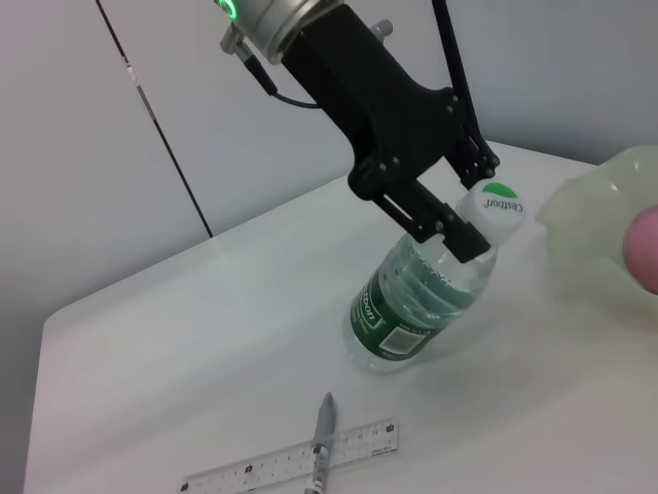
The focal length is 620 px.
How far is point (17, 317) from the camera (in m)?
0.777
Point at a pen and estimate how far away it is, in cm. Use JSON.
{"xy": [323, 439], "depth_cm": 40.0}
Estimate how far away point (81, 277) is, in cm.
79.3
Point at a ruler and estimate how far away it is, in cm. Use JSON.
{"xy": [373, 439], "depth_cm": 39.3}
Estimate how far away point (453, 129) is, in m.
0.330
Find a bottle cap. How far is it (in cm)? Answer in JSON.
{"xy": [491, 206], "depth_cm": 36.2}
